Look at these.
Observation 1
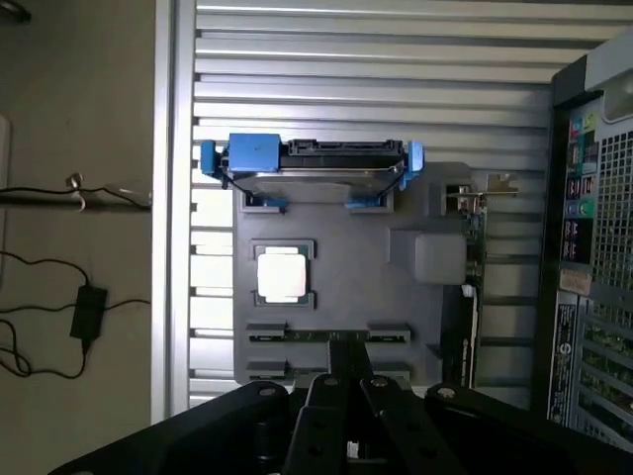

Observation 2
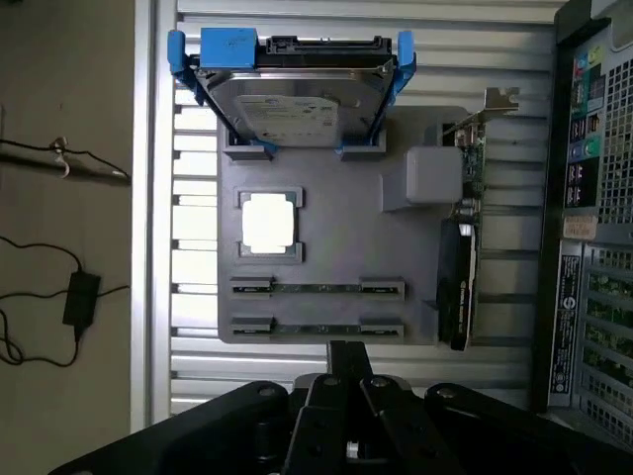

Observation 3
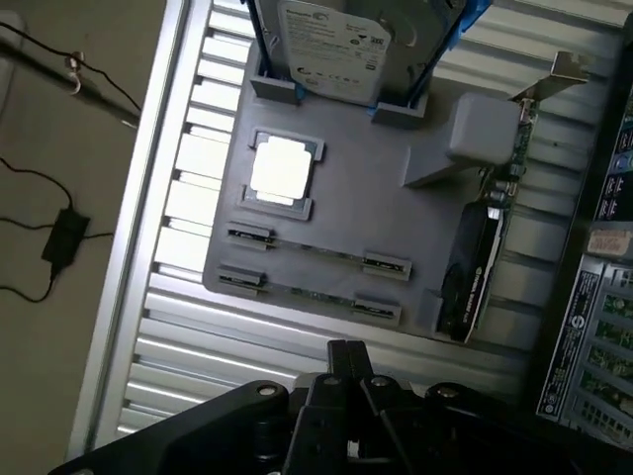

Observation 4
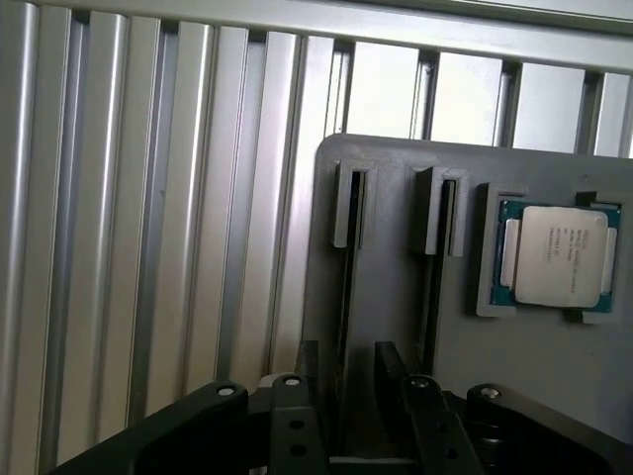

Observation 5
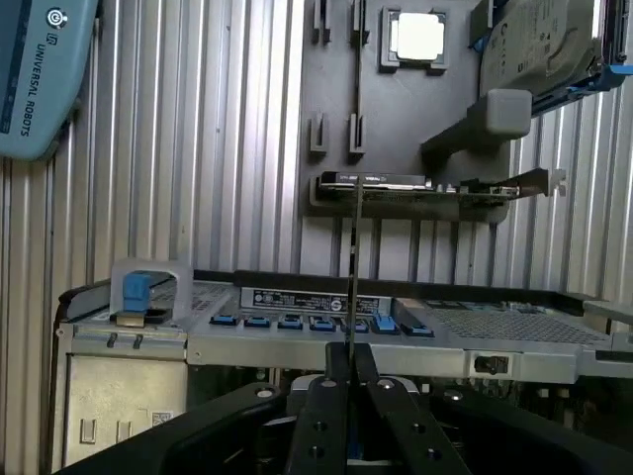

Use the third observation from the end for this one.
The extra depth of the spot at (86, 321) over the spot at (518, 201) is 864 millimetres.
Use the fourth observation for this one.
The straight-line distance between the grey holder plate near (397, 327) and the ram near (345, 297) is 29 millimetres.
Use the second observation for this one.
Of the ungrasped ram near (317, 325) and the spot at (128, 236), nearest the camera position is the ungrasped ram near (317, 325).
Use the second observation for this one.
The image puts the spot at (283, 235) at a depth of 324 millimetres.
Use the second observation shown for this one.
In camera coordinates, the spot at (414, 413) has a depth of 89 millimetres.
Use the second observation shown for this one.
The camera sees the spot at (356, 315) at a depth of 339 millimetres.
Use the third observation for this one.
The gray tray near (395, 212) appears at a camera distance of 312 millimetres.
